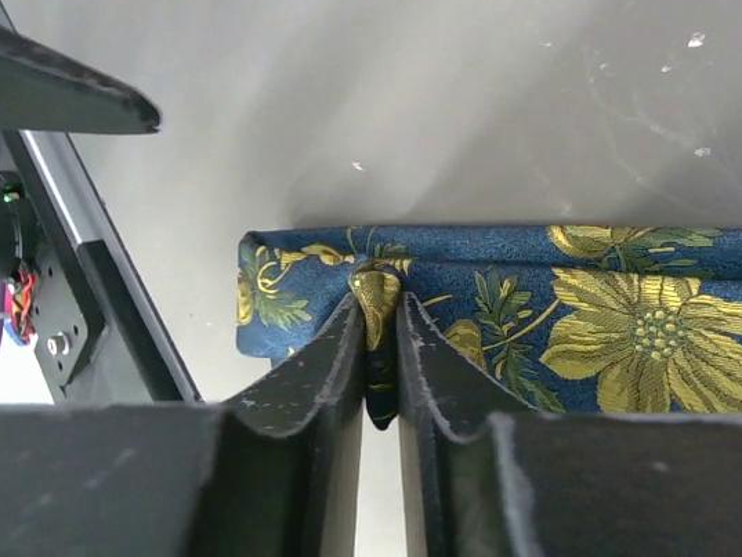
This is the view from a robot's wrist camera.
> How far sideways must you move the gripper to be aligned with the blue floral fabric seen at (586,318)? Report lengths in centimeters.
Right: 4.3 cm.
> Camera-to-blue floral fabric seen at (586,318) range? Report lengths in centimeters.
11.0 cm.
